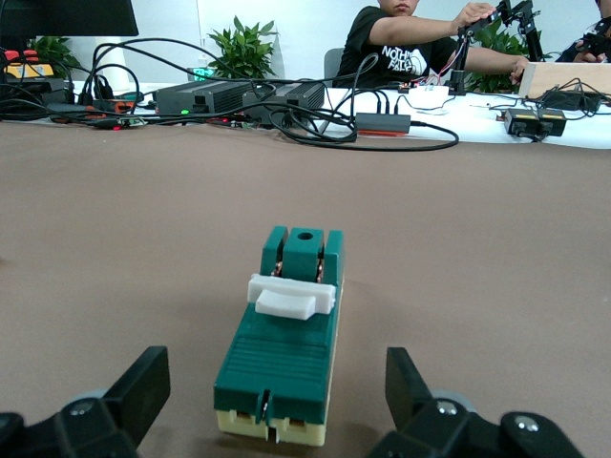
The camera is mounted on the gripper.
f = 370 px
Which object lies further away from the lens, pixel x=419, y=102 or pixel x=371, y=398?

pixel x=419, y=102

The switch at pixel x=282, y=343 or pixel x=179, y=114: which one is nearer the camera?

switch at pixel x=282, y=343

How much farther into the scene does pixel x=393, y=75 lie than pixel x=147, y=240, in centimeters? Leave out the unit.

126.4

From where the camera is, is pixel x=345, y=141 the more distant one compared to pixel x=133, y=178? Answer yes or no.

Yes

